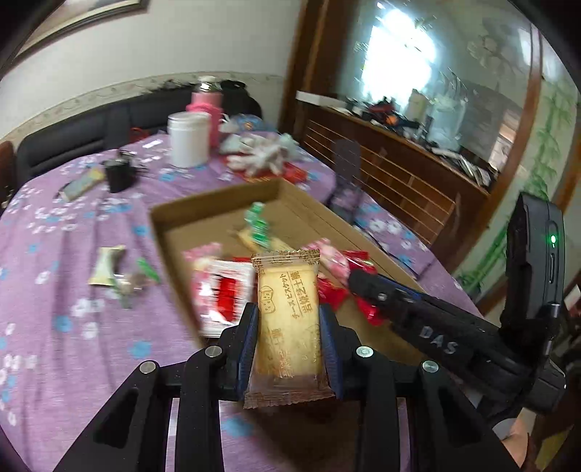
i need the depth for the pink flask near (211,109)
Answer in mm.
It's roughly 408 mm from the lens.

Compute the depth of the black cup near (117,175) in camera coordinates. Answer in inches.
Roughly 11.5 in from the viewpoint.

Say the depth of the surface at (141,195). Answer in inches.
About 12.0 in.

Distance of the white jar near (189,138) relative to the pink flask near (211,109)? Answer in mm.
~115 mm

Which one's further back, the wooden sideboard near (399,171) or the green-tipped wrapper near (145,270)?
The wooden sideboard is the more distant one.

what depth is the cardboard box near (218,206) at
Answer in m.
0.291 m, roughly.

